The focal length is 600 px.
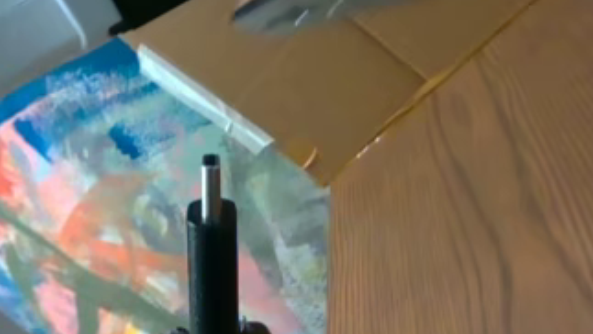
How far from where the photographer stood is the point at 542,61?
0.645m

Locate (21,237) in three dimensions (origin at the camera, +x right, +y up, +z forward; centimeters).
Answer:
(-50.0, -12.9, 102.1)

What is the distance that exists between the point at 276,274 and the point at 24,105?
1.616 feet

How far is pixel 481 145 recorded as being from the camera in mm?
639

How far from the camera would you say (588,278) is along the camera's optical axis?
1.440 feet

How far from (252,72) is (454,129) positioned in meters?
0.274

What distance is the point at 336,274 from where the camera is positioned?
0.712 metres

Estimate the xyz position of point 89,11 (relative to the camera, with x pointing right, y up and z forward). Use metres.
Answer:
(-0.074, 0.055, 0.202)

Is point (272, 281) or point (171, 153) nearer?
point (171, 153)

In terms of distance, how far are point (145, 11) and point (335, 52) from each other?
1.965ft

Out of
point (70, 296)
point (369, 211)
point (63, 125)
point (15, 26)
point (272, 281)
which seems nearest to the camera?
point (15, 26)

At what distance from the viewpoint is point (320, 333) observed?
3.428ft

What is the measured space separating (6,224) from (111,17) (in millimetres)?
936

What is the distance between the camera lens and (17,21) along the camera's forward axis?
0.201m

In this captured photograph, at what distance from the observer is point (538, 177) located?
1.778 ft

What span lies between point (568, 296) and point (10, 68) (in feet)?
1.287

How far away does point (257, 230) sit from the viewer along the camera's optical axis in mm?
975

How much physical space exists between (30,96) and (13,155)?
12.2 cm

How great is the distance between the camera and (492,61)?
2.373ft

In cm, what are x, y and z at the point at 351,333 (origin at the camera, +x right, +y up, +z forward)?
(5.2, -16.7, 61.8)

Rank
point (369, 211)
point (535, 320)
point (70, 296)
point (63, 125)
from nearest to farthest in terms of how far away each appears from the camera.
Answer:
point (535, 320)
point (369, 211)
point (63, 125)
point (70, 296)

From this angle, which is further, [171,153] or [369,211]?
[171,153]

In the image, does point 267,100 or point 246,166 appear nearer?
point 267,100
